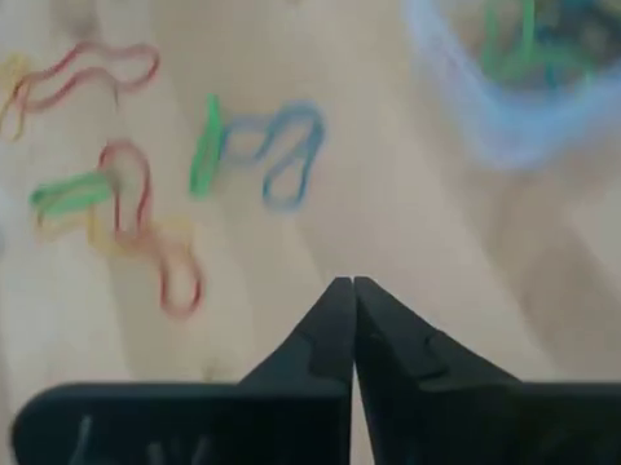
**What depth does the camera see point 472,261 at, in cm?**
23.8

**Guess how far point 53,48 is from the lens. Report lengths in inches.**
15.2

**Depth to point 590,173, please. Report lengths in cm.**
23.5

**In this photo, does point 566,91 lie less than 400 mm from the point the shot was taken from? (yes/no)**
yes

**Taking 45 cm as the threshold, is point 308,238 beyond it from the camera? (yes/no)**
no

